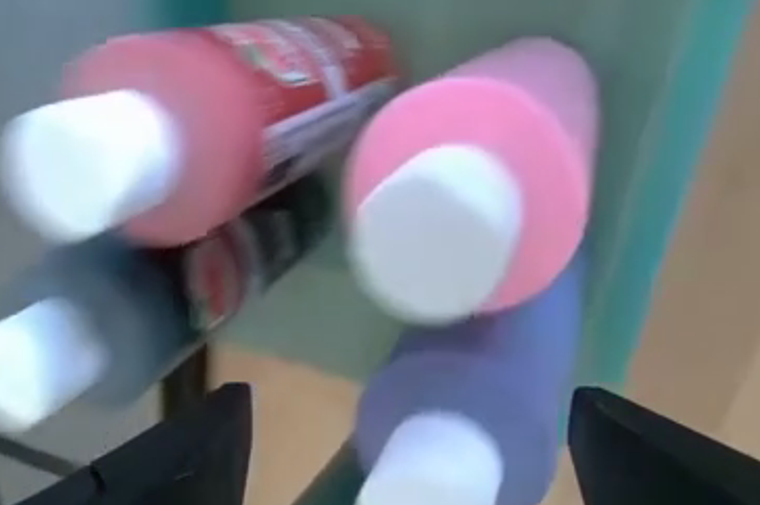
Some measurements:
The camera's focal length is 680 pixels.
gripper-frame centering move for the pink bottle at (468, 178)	right by 0.4 in / up by 1.4 in
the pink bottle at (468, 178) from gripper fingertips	1.6 in
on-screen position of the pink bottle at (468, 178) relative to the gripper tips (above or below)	above
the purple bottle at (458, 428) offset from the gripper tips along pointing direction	1.1 in
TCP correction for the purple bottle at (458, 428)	right by 0.5 in / down by 0.8 in
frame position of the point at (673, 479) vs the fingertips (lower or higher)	lower
